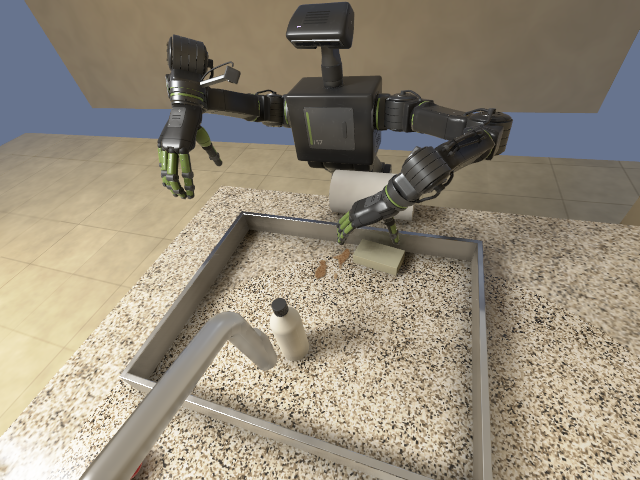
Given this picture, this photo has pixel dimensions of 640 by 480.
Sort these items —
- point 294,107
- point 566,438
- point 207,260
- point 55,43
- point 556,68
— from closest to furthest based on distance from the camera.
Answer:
point 566,438, point 207,260, point 294,107, point 556,68, point 55,43

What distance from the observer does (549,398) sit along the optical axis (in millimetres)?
516

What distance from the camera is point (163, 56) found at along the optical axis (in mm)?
3813

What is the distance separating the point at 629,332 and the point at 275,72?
375.0 cm

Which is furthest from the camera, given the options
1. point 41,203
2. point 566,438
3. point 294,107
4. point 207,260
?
point 41,203

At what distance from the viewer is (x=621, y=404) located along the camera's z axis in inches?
19.58

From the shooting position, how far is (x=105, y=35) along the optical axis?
3858mm

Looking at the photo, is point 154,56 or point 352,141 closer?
point 352,141

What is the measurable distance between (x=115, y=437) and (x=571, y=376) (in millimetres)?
662

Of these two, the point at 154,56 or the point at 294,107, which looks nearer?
the point at 294,107

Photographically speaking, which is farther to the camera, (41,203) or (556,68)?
(41,203)

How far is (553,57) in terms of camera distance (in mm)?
2678

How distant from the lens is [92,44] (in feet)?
13.14

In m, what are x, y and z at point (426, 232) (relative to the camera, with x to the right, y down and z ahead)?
(0.279, -0.020, 0.817)

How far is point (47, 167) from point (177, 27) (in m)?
2.14

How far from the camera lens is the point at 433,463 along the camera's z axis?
474mm

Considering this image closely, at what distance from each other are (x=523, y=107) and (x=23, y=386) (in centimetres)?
428.8

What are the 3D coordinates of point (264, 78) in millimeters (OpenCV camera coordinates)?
(-641, -1866, 3611)

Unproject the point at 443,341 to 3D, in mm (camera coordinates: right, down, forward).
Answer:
(239, 197, 606)

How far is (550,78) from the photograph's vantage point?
2786 millimetres

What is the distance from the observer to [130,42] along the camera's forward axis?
3.82 meters

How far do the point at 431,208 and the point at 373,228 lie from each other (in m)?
0.23

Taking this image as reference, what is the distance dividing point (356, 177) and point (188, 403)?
0.62 m
